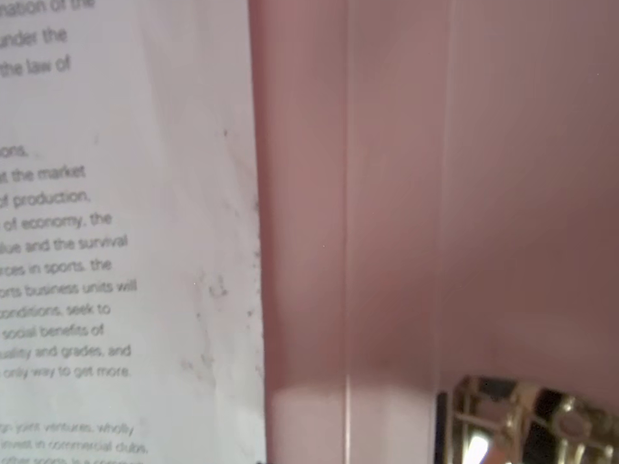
Prompt: How far is the spot at 87,440 from me, looking through this camera?
Response: Approx. 11.0 centimetres

Prompt: From the camera, how far is the spot at 581,274?
Response: Approx. 9.0 centimetres

Prompt: Depth ordering question: the spot at 119,433 in front of the spot at 79,41 relative to the camera? Write 1 for yes and 0 for no.
Response: 0

Prompt: How far are the spot at 79,41 and the spot at 581,274 from each other?
Response: Approx. 10.9 centimetres

Prompt: The spot at 119,433 from the spot at 351,449, distance?
Response: Approx. 6.1 centimetres

Prompt: In this picture, how far from the camera is the spot at 286,256?
Response: Approx. 10.3 centimetres

Prompt: Estimate the true distance between the spot at 286,256 and the spot at 87,440.
Response: Approx. 7.3 centimetres

